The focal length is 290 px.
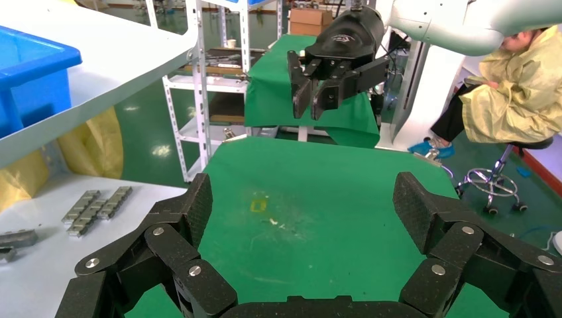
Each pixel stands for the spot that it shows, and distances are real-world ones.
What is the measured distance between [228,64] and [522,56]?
1508 mm

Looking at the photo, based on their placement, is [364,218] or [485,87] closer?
[364,218]

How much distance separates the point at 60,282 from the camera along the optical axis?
53.6 cm

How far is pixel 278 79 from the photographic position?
1.24 metres

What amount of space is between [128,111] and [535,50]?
2.91 meters

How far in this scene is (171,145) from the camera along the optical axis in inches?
85.80

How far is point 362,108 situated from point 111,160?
3.205 feet

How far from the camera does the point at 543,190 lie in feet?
6.65

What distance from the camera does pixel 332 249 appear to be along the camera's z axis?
0.50 metres

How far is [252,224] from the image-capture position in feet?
1.78

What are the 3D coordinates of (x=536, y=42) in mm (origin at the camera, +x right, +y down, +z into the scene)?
(1228, -580, 1381)

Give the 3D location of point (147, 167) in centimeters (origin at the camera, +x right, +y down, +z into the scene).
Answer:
(-90.3, 3.1, 193.1)

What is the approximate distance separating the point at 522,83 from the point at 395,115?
2.338ft

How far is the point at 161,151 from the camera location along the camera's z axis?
210.2cm

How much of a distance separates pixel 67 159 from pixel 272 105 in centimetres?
78.6

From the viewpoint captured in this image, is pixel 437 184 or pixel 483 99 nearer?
pixel 437 184

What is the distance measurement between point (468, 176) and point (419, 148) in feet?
1.52

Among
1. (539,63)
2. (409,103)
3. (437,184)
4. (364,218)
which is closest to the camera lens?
(364,218)

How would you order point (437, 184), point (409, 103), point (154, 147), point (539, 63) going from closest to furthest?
point (437, 184) < point (539, 63) < point (409, 103) < point (154, 147)

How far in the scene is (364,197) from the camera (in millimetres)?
630

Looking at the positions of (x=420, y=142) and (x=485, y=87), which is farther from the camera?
(x=420, y=142)

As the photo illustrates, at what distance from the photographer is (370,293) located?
0.43 metres

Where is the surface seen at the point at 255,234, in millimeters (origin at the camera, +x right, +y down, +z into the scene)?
(-48, 130, 521)
